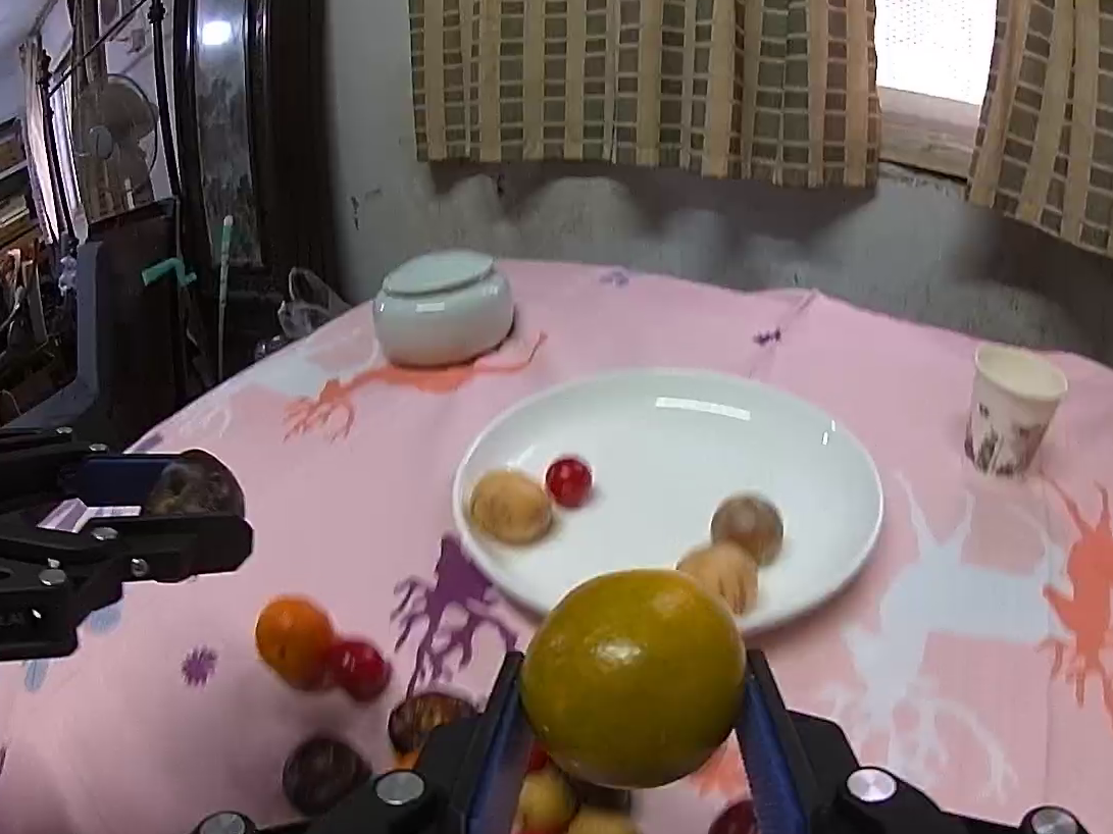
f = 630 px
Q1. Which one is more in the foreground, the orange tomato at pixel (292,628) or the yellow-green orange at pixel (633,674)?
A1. the yellow-green orange

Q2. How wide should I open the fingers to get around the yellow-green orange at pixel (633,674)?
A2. 3.7 cm

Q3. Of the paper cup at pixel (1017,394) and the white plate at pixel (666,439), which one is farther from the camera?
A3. the white plate

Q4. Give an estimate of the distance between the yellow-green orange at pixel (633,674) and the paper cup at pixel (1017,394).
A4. 36.9 cm

